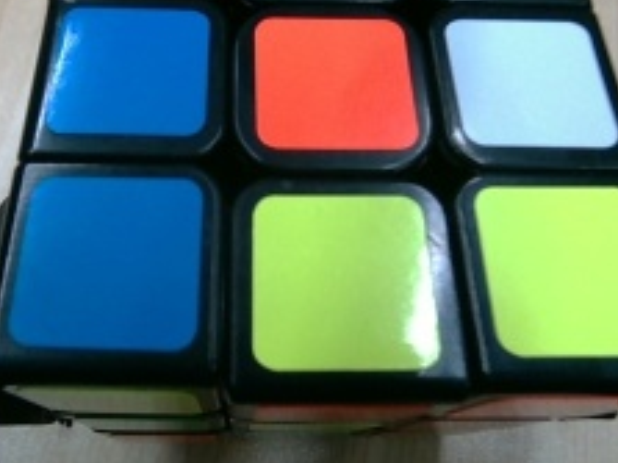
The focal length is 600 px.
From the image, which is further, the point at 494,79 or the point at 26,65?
the point at 26,65

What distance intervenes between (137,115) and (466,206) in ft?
0.13

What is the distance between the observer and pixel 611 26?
15.3 centimetres

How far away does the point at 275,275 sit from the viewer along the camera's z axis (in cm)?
6.4

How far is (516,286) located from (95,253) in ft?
0.15

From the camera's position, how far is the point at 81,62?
0.07 m

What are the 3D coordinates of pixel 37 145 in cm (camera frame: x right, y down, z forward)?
(-3.2, -1.0, 6.7)

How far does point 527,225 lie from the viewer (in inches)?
2.71

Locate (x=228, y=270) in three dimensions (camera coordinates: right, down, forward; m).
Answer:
(-0.009, 0.004, 0.065)

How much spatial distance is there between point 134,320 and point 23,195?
2.0 centimetres

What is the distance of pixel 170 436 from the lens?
107 millimetres

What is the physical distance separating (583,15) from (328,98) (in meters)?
0.04

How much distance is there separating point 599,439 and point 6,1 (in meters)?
0.16

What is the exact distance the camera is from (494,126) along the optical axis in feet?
0.24

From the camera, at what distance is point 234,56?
0.247 feet

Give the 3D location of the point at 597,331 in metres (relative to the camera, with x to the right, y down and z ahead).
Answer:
(0.029, 0.010, 0.065)

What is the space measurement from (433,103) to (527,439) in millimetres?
68

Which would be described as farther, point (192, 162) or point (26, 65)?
point (26, 65)

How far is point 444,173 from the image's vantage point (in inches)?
2.98

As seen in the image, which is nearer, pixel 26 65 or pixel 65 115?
pixel 65 115

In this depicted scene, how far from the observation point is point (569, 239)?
0.225 feet
